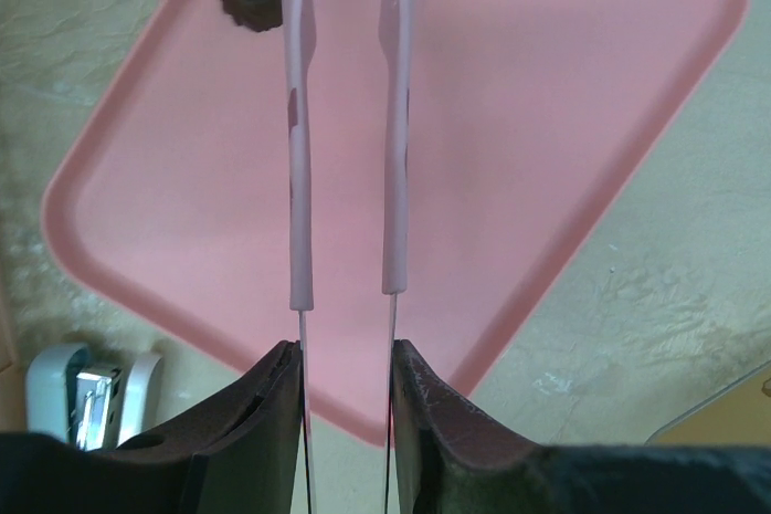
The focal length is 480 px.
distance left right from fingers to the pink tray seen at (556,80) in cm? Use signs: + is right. 9.8
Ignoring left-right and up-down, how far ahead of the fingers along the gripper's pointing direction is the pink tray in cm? 14.4
